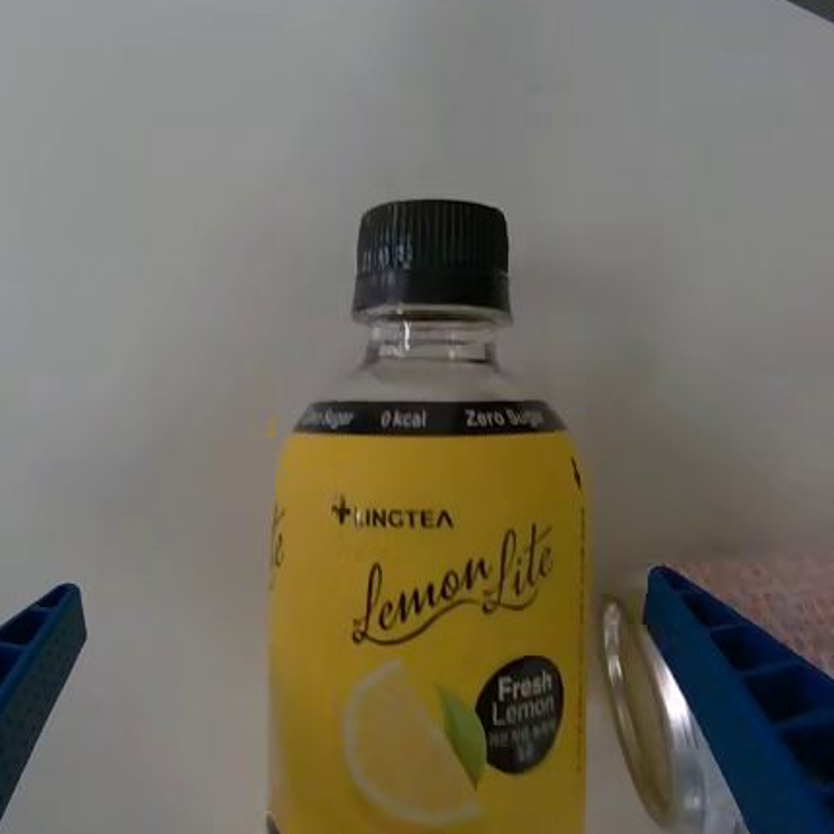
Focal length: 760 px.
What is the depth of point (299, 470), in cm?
13.7
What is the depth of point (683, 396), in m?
0.18
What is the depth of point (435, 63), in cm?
18.7
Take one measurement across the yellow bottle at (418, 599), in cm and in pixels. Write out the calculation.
Physical span ≈ 5.8 cm
Opposite edges: (271, 596), (587, 603)
Span in the image = √((587 − 271)² + (603 − 596)²) = 316 px
